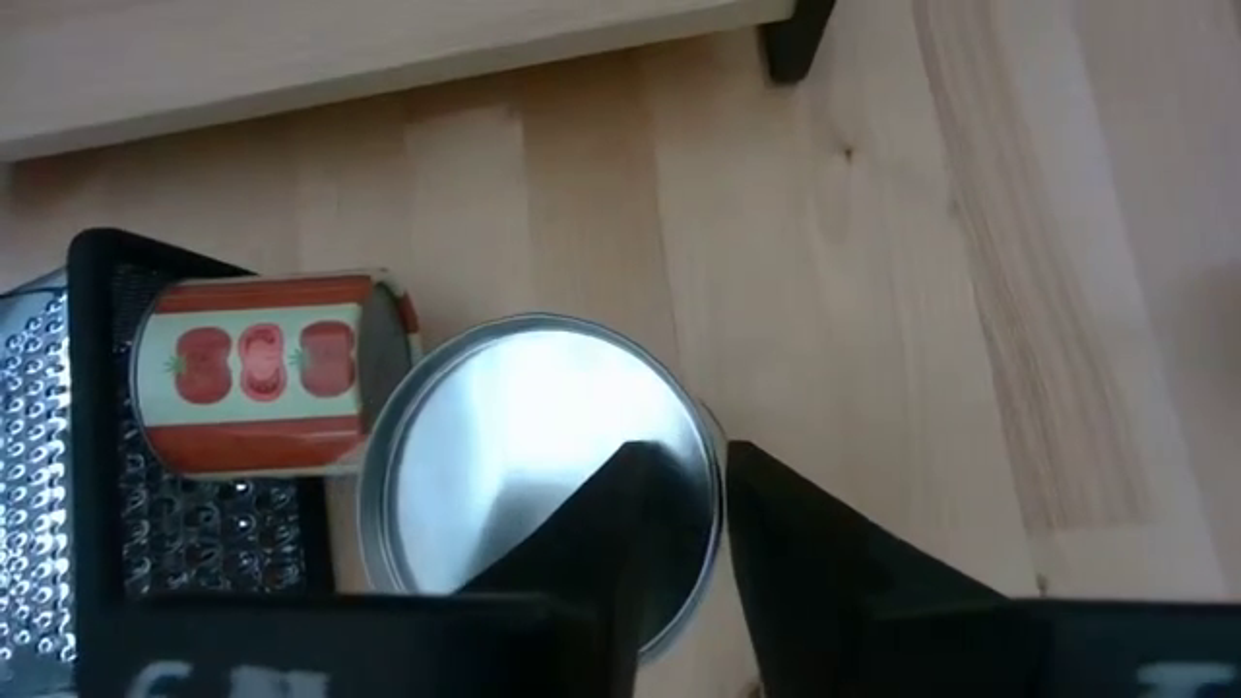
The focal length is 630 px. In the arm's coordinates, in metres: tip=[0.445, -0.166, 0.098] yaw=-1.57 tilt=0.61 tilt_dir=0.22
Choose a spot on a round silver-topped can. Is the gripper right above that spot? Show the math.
Round silver-topped can: pixel (518, 406)
Spot straight below the gripper: (684, 464)
Offset right in the image ~ -0.031 m
Offset up in the image ~ 0.011 m
Image right, in the arm's axes = (cos(yaw), sin(yaw)) = (cos(-1.57), sin(-1.57)) = (0.001, -1.000)
Image up, in the arm's axes = (-sin(yaw), cos(yaw)) = (1.000, 0.001)
Move = offset right * image right + offset up * image up = -0.031 * (0.001, -1.000) + 0.011 * (1.000, 0.001) = (0.011, 0.031) m
New position = tip + move = (0.445, -0.166) + (0.011, 0.031) = (0.456, -0.135) m
Length of the move = sqrt(0.011**2 + 0.031**2) = 0.033 m
Lined up (within 0.02 m)? 0.033 >= 0.02, so no
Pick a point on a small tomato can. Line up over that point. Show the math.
Small tomato can: pixel (274, 355)
Spot straight below the gripper: (684, 464)
Offset right in the image ~ -0.109 m
Offset up in the image ~ 0.032 m
Image right, in the arm's axes = (cos(yaw), sin(yaw)) = (cos(-1.57), sin(-1.57)) = (0.001, -1.000)
Image up, in the arm's axes = (-sin(yaw), cos(yaw)) = (1.000, 0.001)
Move = offset right * image right + offset up * image up = -0.109 * (0.001, -1.000) + 0.032 * (1.000, 0.001) = (0.032, 0.109) m
New position = tip + move = (0.445, -0.166) + (0.032, 0.109) = (0.477, -0.057) m
Length of the move = sqrt(0.032**2 + 0.109**2) = 0.114 m
Lined up before moving (within 0.02 m)? 0.114 >= 0.02, so no
